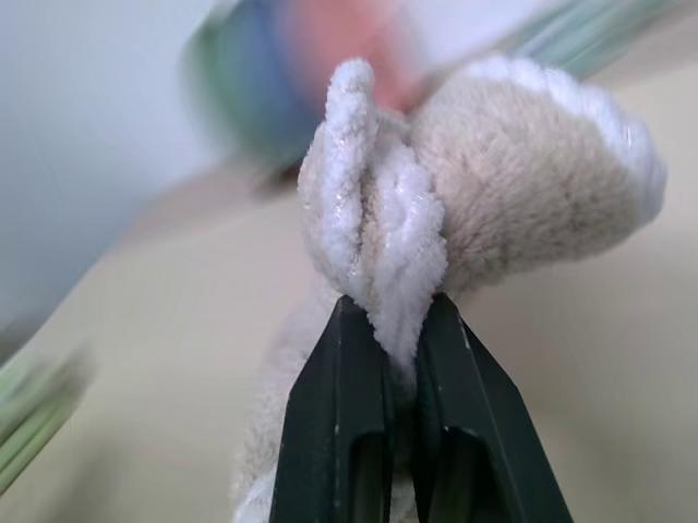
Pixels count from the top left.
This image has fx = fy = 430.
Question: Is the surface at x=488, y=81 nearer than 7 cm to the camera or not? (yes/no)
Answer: No.

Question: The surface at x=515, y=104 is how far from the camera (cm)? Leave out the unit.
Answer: 8.6

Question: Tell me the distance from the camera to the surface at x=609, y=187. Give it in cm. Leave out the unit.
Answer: 8.0

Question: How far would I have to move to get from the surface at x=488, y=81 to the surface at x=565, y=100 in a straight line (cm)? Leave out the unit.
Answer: 1.7

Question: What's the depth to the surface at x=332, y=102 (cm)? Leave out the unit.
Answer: 7.6

